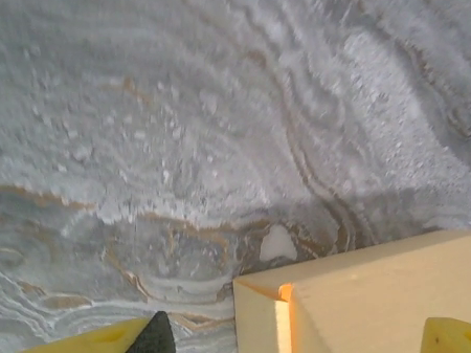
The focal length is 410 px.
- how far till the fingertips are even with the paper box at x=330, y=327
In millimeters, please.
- Approximately 42 millimeters.
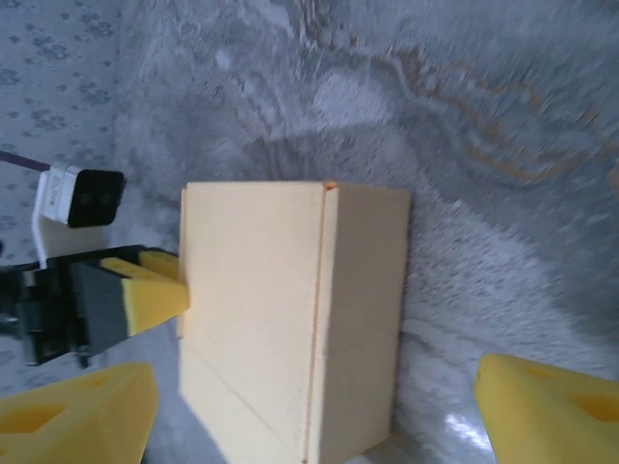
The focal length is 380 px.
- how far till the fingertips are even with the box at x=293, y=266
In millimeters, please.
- Approximately 54 millimeters.
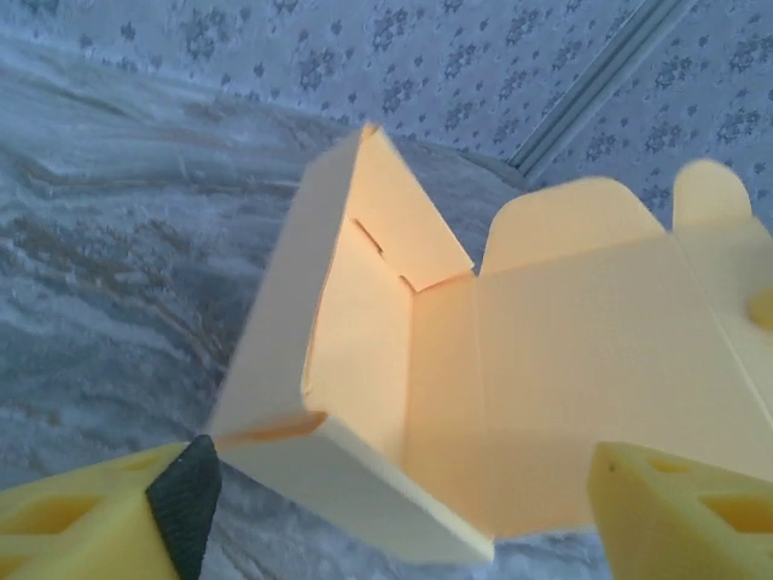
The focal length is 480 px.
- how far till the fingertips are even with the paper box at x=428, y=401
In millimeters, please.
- Approximately 109 millimeters.
